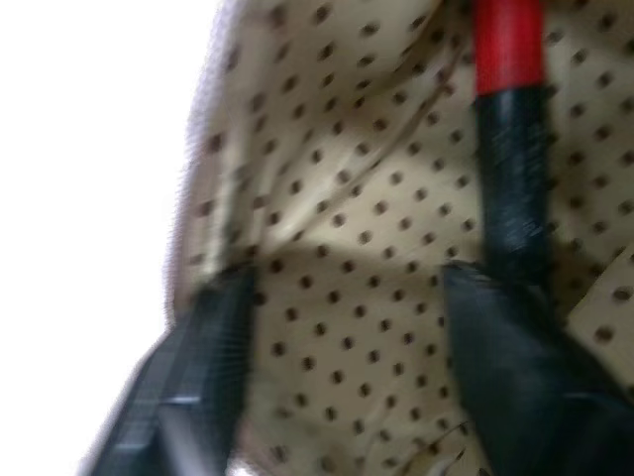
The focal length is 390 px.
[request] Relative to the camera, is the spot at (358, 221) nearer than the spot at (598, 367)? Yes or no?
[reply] no
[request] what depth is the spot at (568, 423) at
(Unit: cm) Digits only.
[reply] 6.1
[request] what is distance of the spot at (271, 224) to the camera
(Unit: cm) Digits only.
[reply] 10.4
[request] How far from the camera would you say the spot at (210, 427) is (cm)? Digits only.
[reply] 6.0
